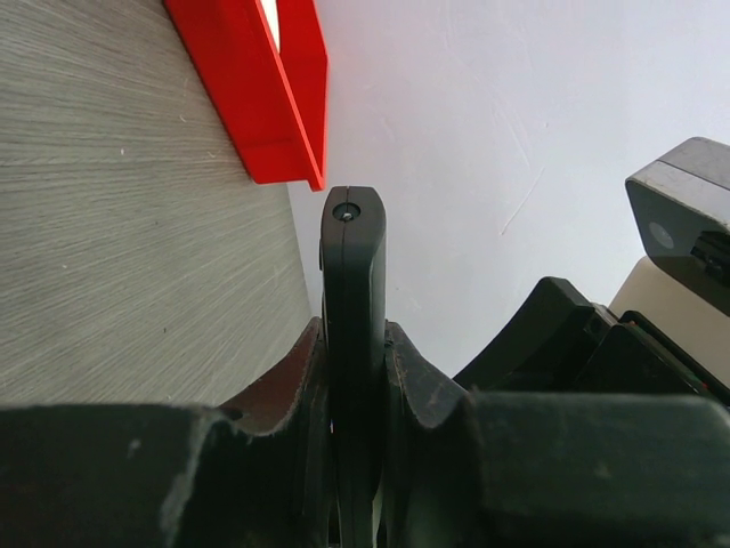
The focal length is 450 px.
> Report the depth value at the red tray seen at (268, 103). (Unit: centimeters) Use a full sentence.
Along the camera's viewing axis, the red tray seen at (268, 103) is 40.2 centimeters out.
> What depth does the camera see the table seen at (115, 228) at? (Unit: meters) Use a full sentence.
The distance from the camera to the table seen at (115, 228) is 0.258 meters.
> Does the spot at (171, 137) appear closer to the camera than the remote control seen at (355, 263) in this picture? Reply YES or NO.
NO
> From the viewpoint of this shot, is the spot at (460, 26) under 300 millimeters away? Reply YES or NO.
NO
